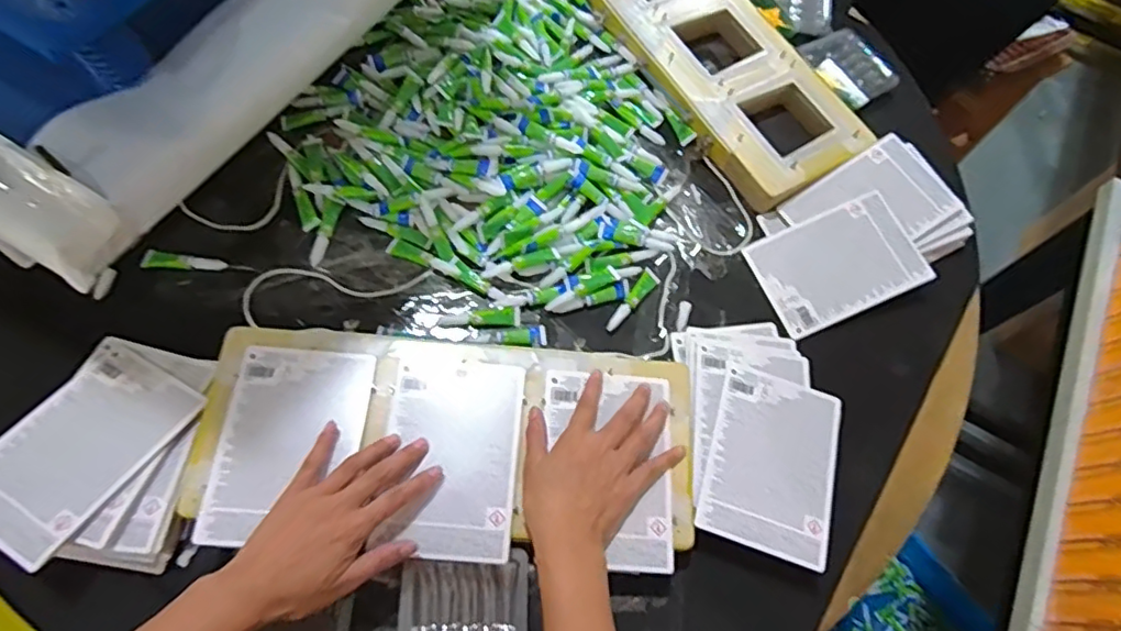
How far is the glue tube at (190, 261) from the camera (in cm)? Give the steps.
Edge pixels: (140, 261), (229, 264)
Actual size ≈ 8.9 cm
Size in the image = √((229 - 140)² + (264 - 261)²) = 89 px
Focal length ≈ 640 px
Distance from the camera = focal length × actual size / size in the image = 640 × 8.9 / 89 = 64.0 cm
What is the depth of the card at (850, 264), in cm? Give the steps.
Edge pixels: (767, 299), (908, 235)
Actual size ≈ 16.7 cm
Size in the image = √((908 - 767)² + (299 - 235)²) = 155 px
Distance from the camera = focal length × actual size / size in the image = 640 × 16.7 / 155 = 69.0 cm
